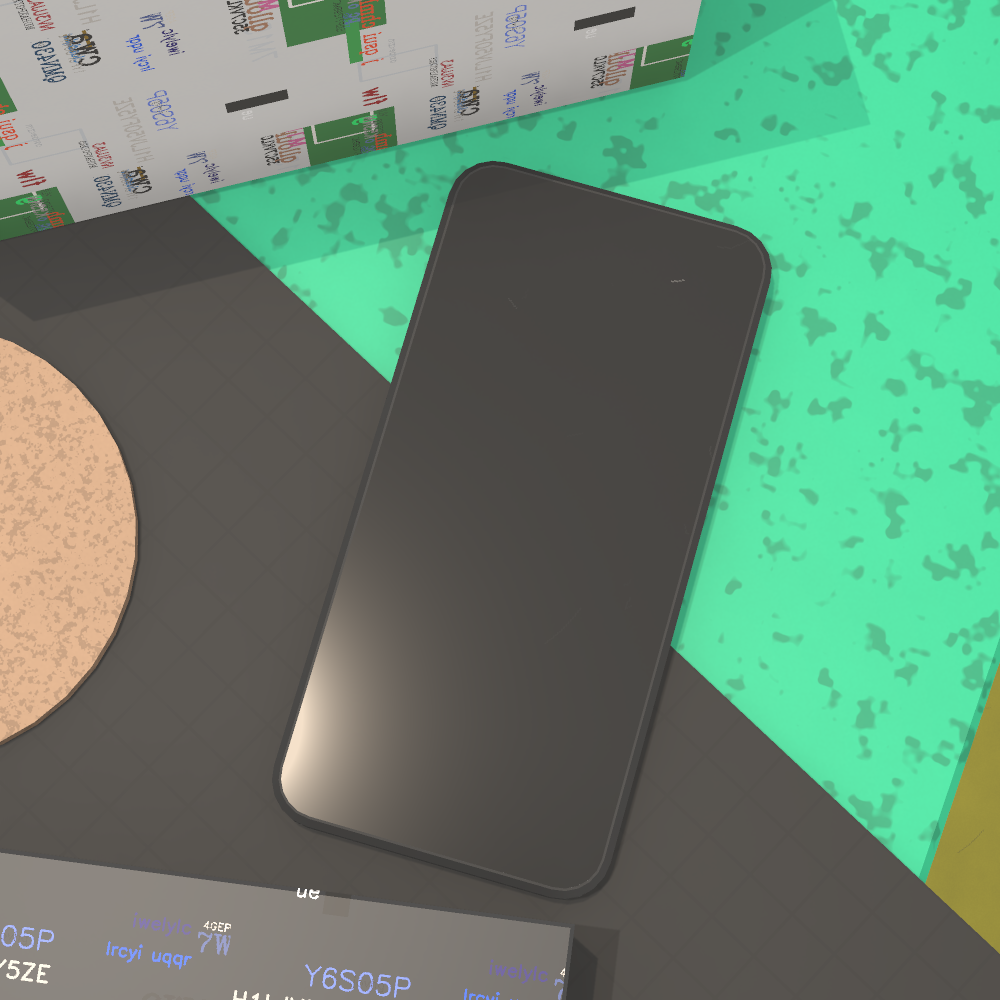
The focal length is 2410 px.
Prompt: Please tell me the depth of the phone at pixel (524, 531) as seen from the camera.
Response: 50.6 centimetres.

Prompt: Quick one: depth of the spot at (553, 380)?
Response: 51.2 centimetres.

Prompt: What's the distance between the spot at (553, 380) and the phone at pixel (524, 531)?
Response: 3.3 centimetres.

Prompt: Depth of the spot at (694, 298) from the viewer?
Response: 51.6 centimetres.

Prompt: How far is the spot at (528, 323) away from the spot at (694, 298)?
Response: 3.6 centimetres.

Prompt: distance camera the spot at (665, 318)
Response: 51.5 centimetres.

